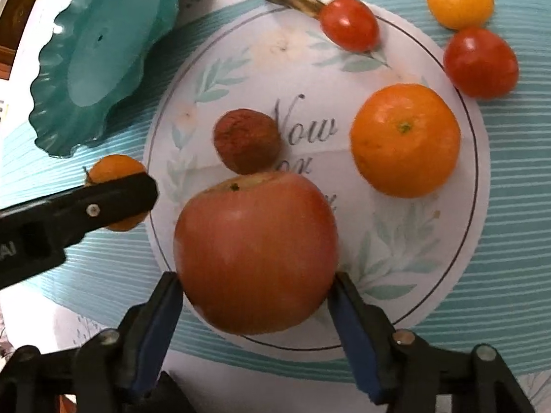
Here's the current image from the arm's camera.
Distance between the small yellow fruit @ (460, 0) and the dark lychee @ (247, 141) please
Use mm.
About 123 millimetres
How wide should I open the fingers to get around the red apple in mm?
About 59 millimetres
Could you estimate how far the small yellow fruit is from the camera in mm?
About 90 millimetres
